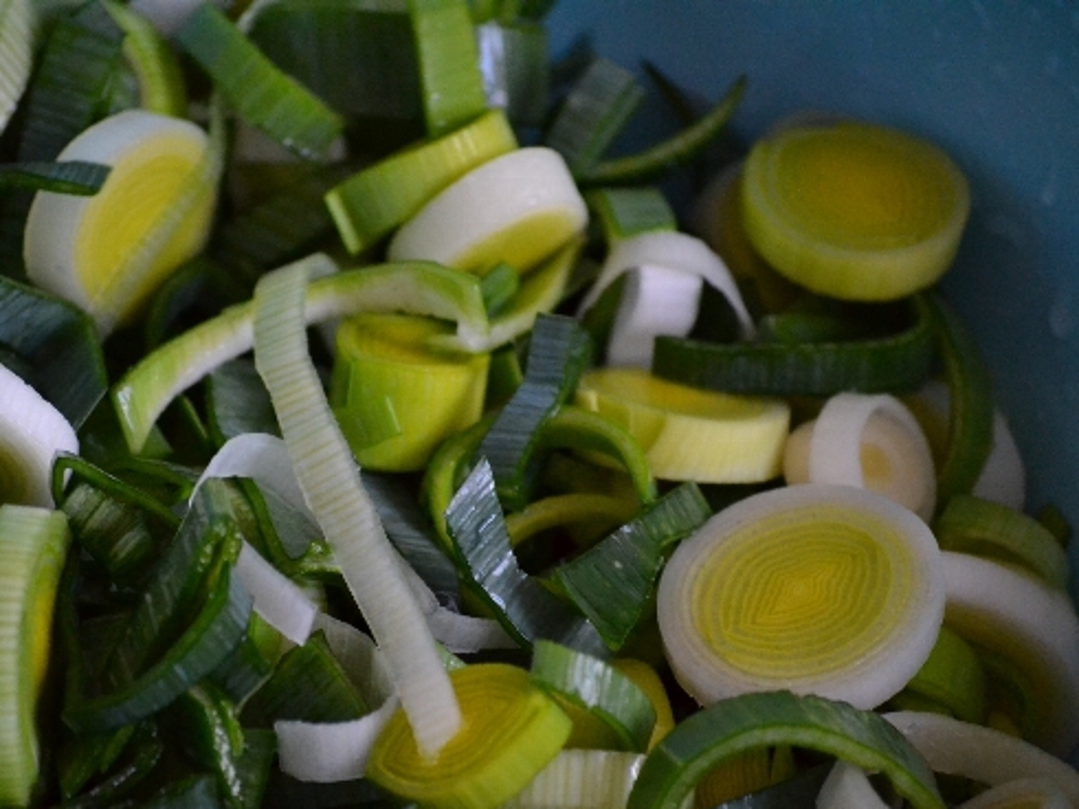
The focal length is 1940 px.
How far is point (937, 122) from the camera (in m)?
0.237
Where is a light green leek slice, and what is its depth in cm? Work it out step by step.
Location: (319, 308)
Edges: (113, 392), (473, 278)
Size in the image = sqrt((473 - 113)^2 + (392 - 278)^2) = 378 px
True size ≈ 4.3 cm
Distance = focal length * true size / size in the image = 1940 * 4.3 / 378 = 22.1 cm
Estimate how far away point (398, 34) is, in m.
0.242
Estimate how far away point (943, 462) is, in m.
0.236
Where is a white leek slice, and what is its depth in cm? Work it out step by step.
Location: (348, 508)
Edges: (260, 280), (440, 746)
Size in the image = sqrt((440 - 260)^2 + (746 - 280)^2) = 500 px
True size ≈ 5.1 cm
Distance = focal length * true size / size in the image = 1940 * 5.1 / 500 = 19.8 cm
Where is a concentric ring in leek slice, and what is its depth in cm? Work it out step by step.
Location: (803, 596)
Edges: (658, 616), (941, 579)
Size in the image = sqrt((941 - 658)^2 + (616 - 579)^2) = 285 px
True size ≈ 3.1 cm
Distance = focal length * true size / size in the image = 1940 * 3.1 / 285 = 21.1 cm
